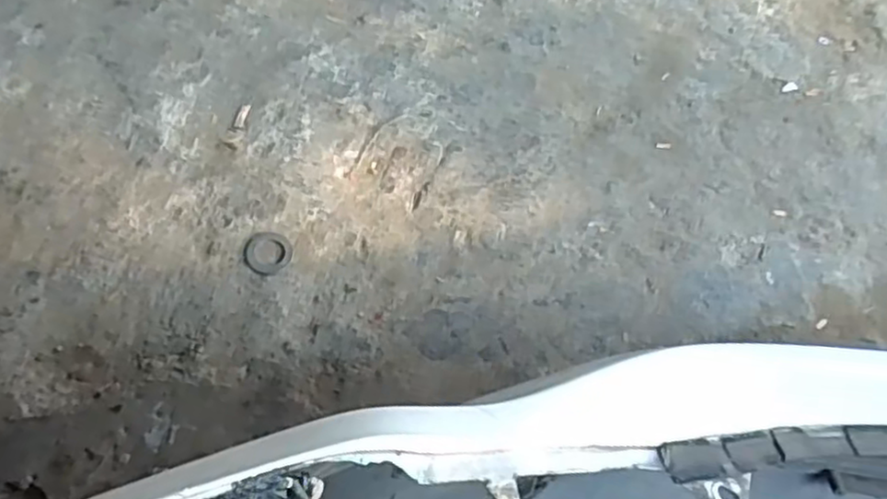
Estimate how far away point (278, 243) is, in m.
0.686
